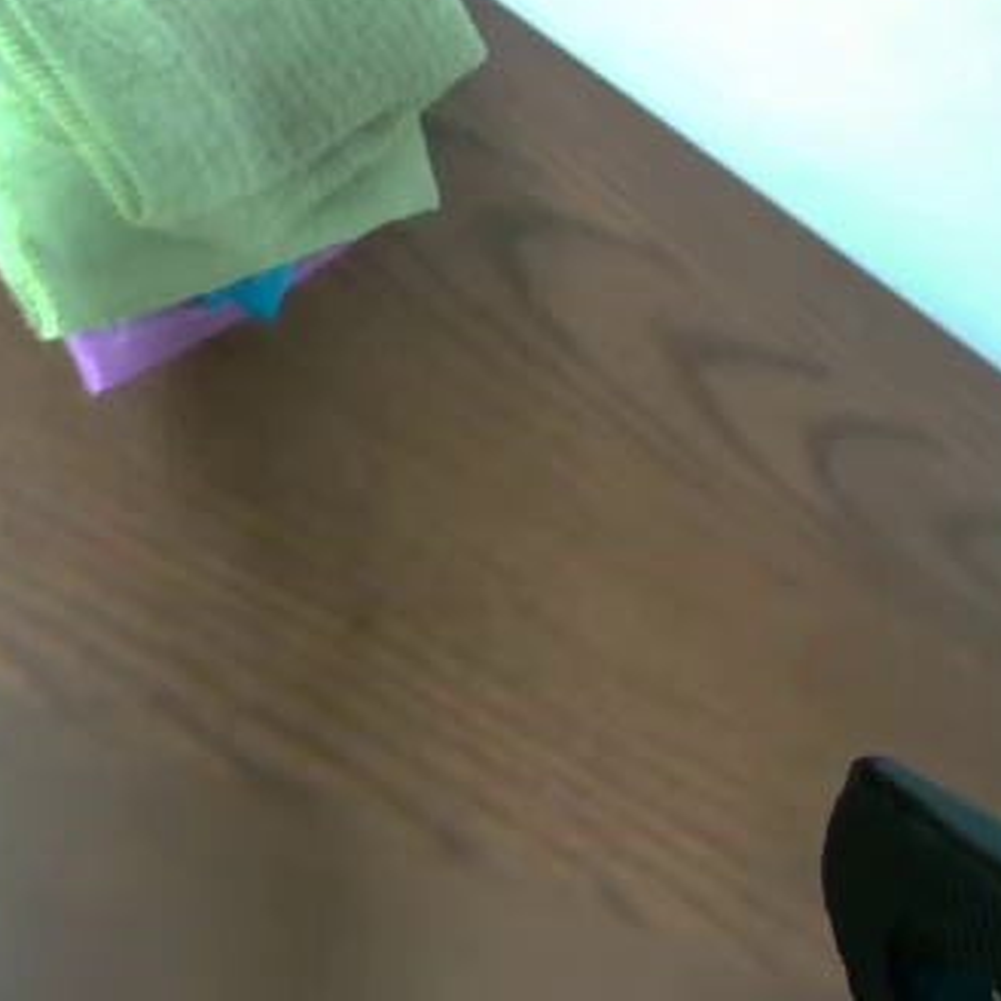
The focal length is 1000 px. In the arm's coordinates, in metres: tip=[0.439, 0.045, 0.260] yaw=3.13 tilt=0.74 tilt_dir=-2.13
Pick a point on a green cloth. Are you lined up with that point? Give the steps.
Green cloth: pixel (218, 44)
Spot straight below the gripper: (18, 661)
Offset right in the picture ~ 0.031 m
Offset up in the picture ~ 0.177 m
Picture right, in the arm's axes = (cos(yaw), sin(yaw)) = (cos(3.13), sin(3.13)) = (-1.000, 0.012)
Picture up, in the arm's axes = (-sin(yaw), cos(yaw)) = (-0.012, -1.000)
Move = offset right * picture right + offset up * picture up = 0.031 * (-1.000, 0.012) + 0.177 * (-0.012, -1.000) = (-0.033, -0.177) m
New position = tip + move = (0.439, 0.045) + (-0.033, -0.177) = (0.406, -0.132) m
Length of the move = sqrt((-0.033)**2 + (-0.177)**2) = 0.180 m
Lined up (within 0.02 m)? 0.180 >= 0.02, so no
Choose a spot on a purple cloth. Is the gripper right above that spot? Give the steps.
Purple cloth: pixel (129, 346)
Spot straight below the gripper: (18, 661)
Offset right in the picture ~ 0.028 m
Offset up in the picture ~ 0.108 m
Picture right, in the arm's axes = (cos(yaw), sin(yaw)) = (cos(3.13), sin(3.13)) = (-1.000, 0.012)
Picture up, in the arm's axes = (-sin(yaw), cos(yaw)) = (-0.012, -1.000)
Move = offset right * picture right + offset up * picture up = 0.028 * (-1.000, 0.012) + 0.108 * (-0.012, -1.000) = (-0.029, -0.108) m
New position = tip + move = (0.439, 0.045) + (-0.029, -0.108) = (0.410, -0.063) m
Length of the move = sqrt((-0.029)**2 + (-0.108)**2) = 0.112 m
Lined up (within 0.02 m)? 0.112 >= 0.02, so no
